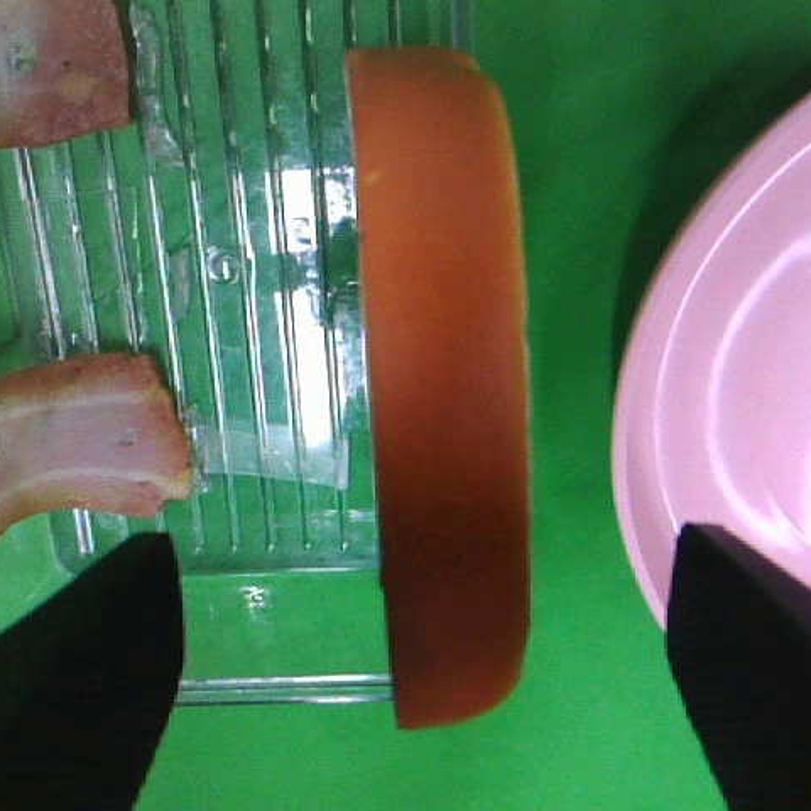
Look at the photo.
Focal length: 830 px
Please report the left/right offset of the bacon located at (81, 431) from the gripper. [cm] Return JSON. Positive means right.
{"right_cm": -9.2}
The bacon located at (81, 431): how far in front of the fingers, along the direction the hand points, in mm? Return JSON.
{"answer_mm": 110}
